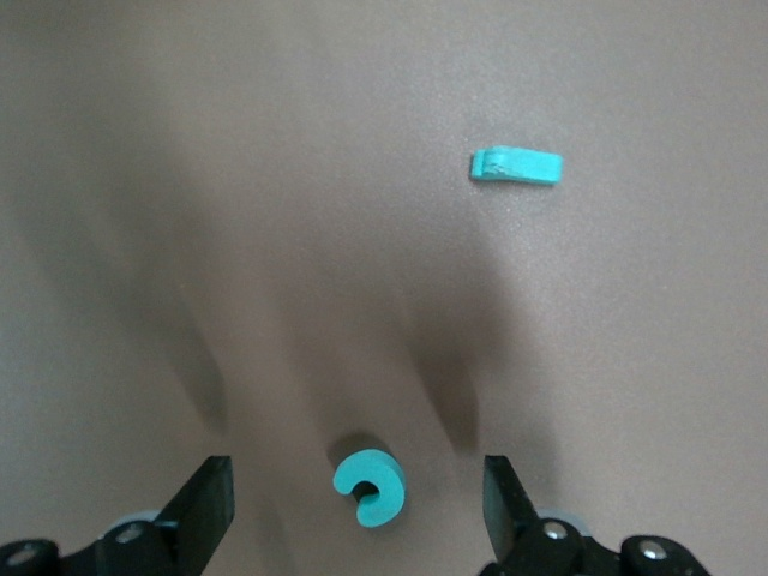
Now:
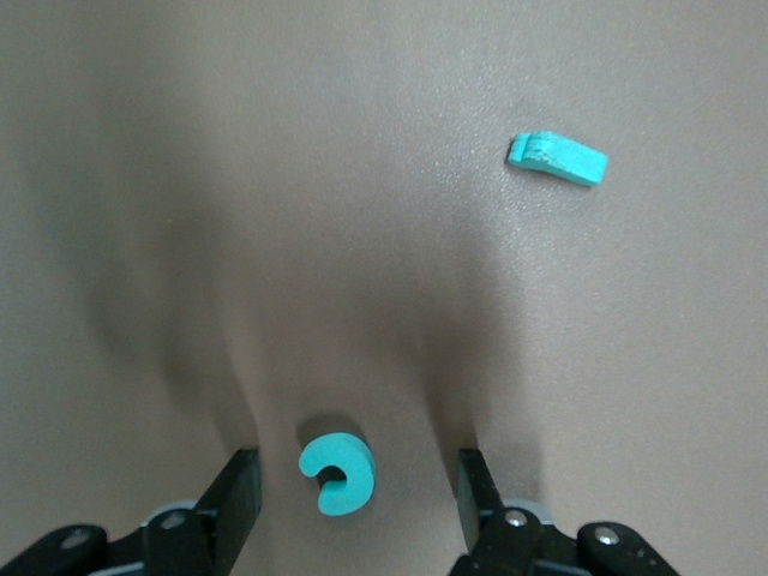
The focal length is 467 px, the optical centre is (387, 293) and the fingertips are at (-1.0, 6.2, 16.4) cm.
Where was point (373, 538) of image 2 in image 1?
[415, 540]
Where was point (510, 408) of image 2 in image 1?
[520, 400]
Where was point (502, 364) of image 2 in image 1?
[504, 359]
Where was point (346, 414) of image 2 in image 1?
[368, 431]
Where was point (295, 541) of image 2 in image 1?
[342, 557]
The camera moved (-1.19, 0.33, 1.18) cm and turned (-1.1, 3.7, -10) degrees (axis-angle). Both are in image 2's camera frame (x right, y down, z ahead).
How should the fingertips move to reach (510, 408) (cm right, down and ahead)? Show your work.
In image 1: (520, 400)
Lens distortion: small
Without the rotation = (520, 400) rotated by (1.1, -3.7, 10) degrees = (468, 408)
Parallax in x = 468 - 510 = -42 px
Pixels from centre = 468 - 387 = 81 px
Depth = (focal length × move right - pixels from centre × move ahead) / parallax = (467 × (-1.19) - 81 × 1.18) / (-42) = (-555.73 - 95.58) / (-42) = -651.31 / (-42) = 15.5 cm
Right of the camera = (x - centre x) × depth / focal length = (510 - 387) × 15.5 / 467 = 4.1 cm
Down from the camera = (y - centre y) × depth / focal length = (408 - 293) × 15.5 / 467 = 3.8 cm
Offset = (right, down, depth) - fingertips = (4.1, 3.8, 15.5) - (-1.0, 6.2, 16.4) = (5.1, -2.4, -0.9) cm
Would the fingertips close on that exact spot? no
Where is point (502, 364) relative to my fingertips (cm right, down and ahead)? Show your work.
In image 1: (504, 359)
Lens distortion: small
Without the rotation = (504, 359) rotated by (1.1, -3.7, 10) degrees = (460, 366)
Parallax in x = 460 - 502 = -42 px
Pixels from centre = 460 - 387 = 73 px
Depth = (focal length × move right - pixels from centre × move ahead) / parallax = (467 × (-1.19) - 73 × 1.18) / (-42) = (-555.73 - 86.14) / (-42) = -641.87 / (-42) = 15.3 cm
Right of the camera = (x - centre x) × depth / focal length = (502 - 387) × 15.3 / 467 = 3.8 cm
Down from the camera = (y - centre y) × depth / focal length = (364 - 293) × 15.3 / 467 = 2.3 cm
Offset = (right, down, depth) - fingertips = (3.8, 2.3, 15.3) - (-1.0, 6.2, 16.4) = (4.8, -3.9, -1.1) cm
Would the fingertips close on that exact spot? no
